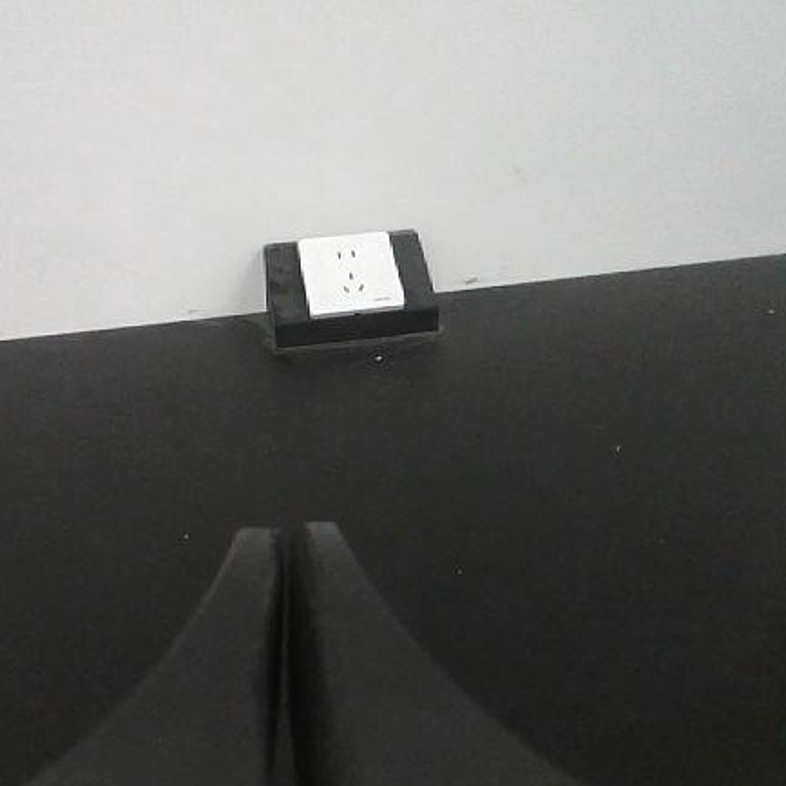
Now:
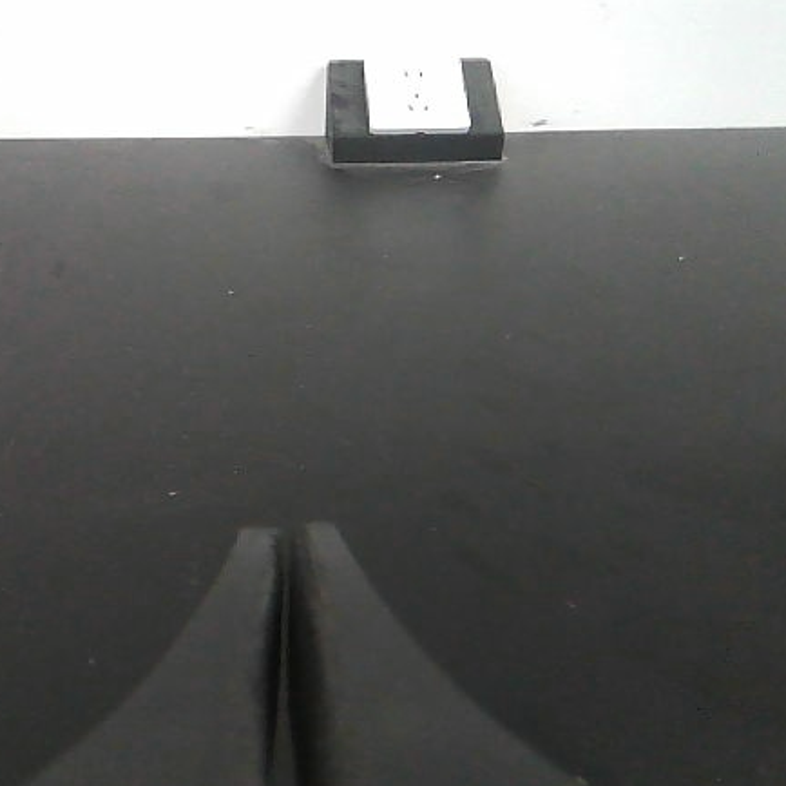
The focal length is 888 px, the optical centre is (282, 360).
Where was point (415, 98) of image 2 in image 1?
[350, 279]
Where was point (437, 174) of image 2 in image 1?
[378, 355]
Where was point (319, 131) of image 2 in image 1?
[261, 309]
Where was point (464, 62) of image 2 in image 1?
[392, 236]
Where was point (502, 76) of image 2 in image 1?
[429, 245]
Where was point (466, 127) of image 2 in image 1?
[401, 303]
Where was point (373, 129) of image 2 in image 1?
[314, 314]
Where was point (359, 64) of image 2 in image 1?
[292, 247]
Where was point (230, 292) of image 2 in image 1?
[188, 533]
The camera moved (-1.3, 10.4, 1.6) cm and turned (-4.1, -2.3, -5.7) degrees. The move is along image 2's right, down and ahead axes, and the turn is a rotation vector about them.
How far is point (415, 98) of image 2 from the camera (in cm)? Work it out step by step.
In image 1: (350, 279)
Lens distortion: small
Corrected for the turn = (350, 279) rotated by (4.1, 2.3, 5.7) degrees = (398, 223)
Shift in y = 223 - 98 = 125 px
Pixels from centre = 223 - 360 = -137 px
Depth = (focal length * move down - pixels from centre * move ahead) / shift = (888 * 10.4 - (-137) * 1.6) / 125 = (9235.2 - (-219.2)) / 125 = 9454.4 / 125 = 75.6 cm
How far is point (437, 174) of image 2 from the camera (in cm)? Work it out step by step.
In image 1: (378, 355)
Lens distortion: small
Corrected for the turn = (378, 355) rotated by (4.1, 2.3, 5.7) degrees = (418, 303)
Shift in y = 303 - 174 = 129 px
Pixels from centre = 303 - 360 = -57 px
Depth = (focal length * move down - pixels from centre * move ahead) / shift = (888 * 10.4 - (-57) * 1.6) / 129 = (9235.2 - (-91.2)) / 129 = 9326.4 / 129 = 72.3 cm
